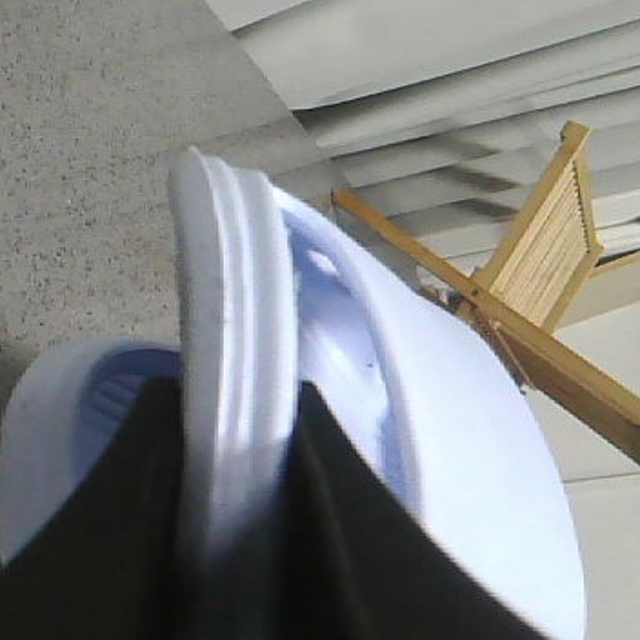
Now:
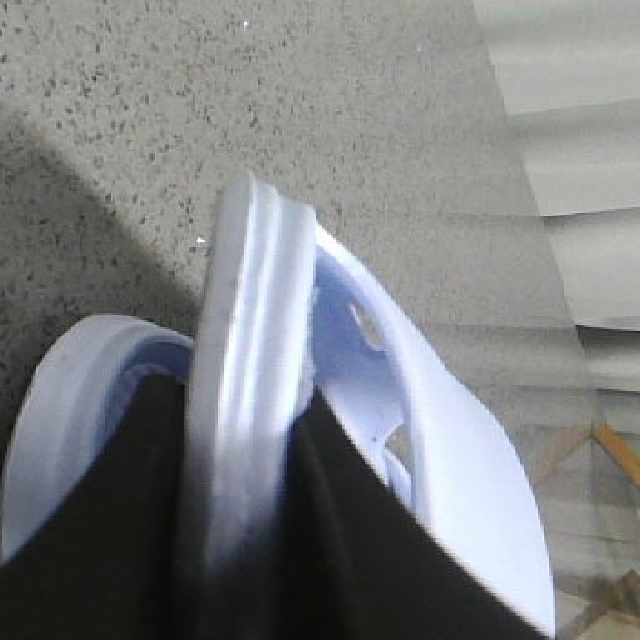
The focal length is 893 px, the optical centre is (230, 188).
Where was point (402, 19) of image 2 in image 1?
out of view
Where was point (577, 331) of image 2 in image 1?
[296, 116]
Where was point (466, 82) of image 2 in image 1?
out of view
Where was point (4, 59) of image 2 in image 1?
out of view
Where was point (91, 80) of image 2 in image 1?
out of view
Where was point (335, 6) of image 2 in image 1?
out of view
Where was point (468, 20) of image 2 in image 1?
out of view
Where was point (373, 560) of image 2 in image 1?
on the gripper
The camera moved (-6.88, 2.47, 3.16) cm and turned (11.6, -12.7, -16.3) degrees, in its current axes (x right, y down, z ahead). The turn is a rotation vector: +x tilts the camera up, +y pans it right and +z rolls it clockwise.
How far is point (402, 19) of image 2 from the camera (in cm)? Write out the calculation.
In image 1: out of view, so can't triangulate
Depth by eye ≈ 45.7 cm
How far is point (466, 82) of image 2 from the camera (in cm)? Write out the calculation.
In image 1: out of view, so can't triangulate
Depth by eye ≈ 55.9 cm
